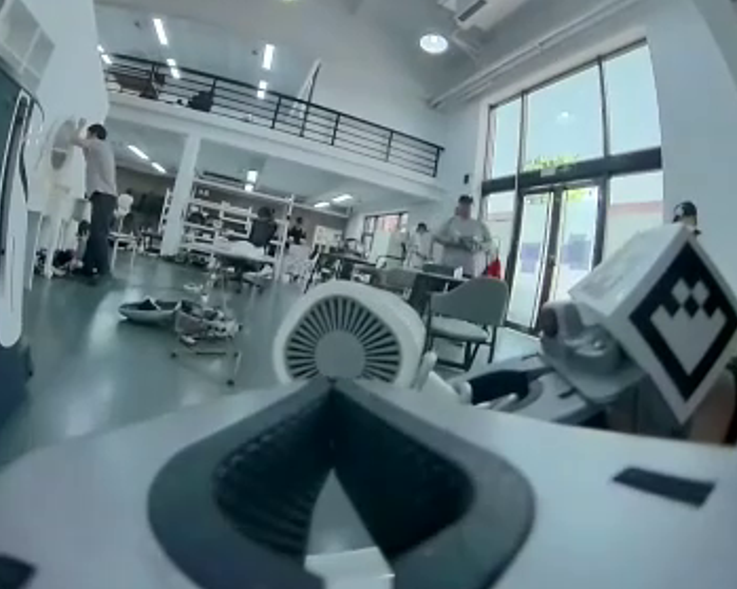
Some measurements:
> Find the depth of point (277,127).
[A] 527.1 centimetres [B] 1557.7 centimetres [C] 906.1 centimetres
[A]
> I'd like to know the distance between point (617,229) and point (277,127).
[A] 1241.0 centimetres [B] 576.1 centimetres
[B]
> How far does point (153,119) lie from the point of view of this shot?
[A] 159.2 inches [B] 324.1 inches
[A]
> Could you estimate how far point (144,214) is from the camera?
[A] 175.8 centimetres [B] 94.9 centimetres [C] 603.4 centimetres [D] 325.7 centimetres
[C]
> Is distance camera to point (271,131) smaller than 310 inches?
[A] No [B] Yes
[B]
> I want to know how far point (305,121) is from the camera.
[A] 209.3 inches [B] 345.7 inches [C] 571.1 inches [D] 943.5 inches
[A]
